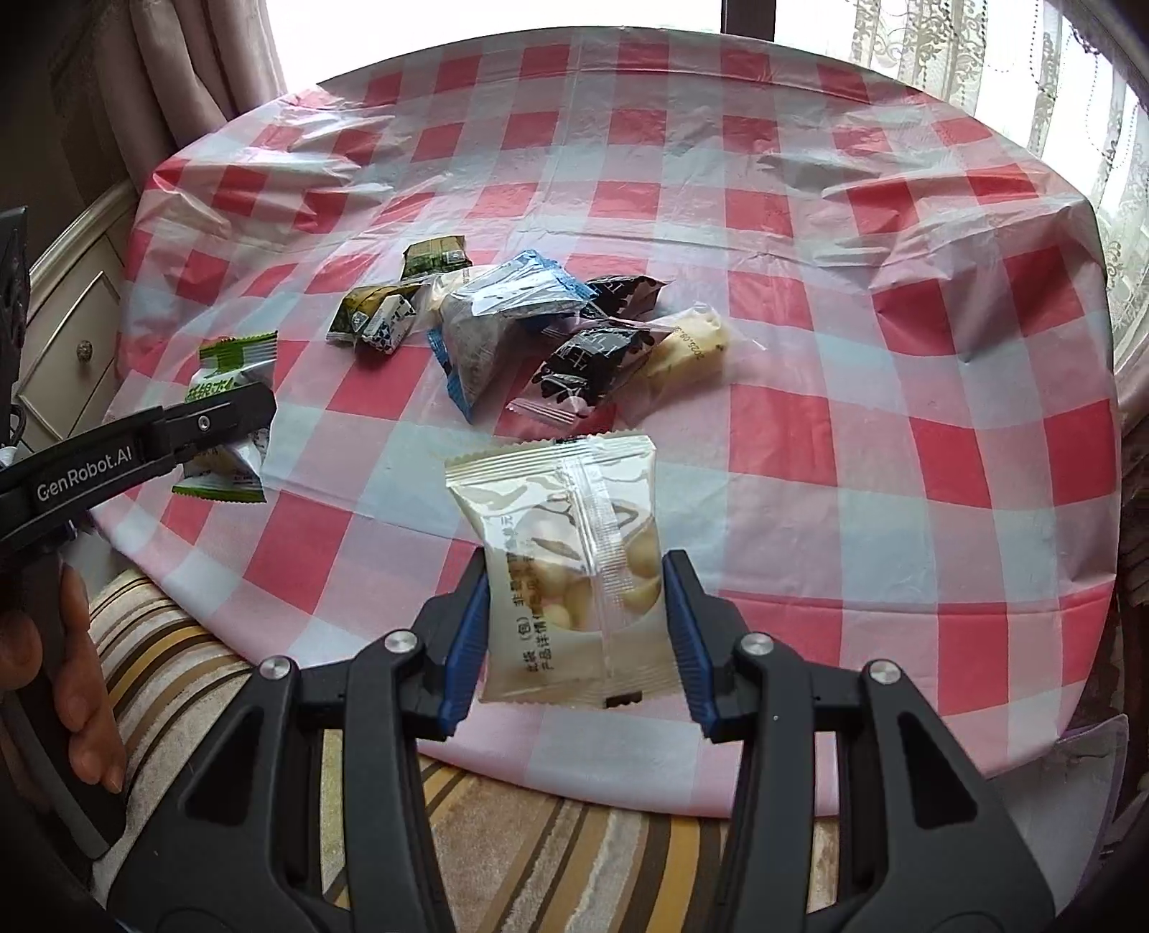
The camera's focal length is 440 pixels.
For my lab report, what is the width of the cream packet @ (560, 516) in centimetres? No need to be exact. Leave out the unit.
4

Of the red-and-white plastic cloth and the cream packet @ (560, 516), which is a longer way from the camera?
red-and-white plastic cloth

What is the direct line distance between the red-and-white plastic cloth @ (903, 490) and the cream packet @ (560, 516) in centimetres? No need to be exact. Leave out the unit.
18

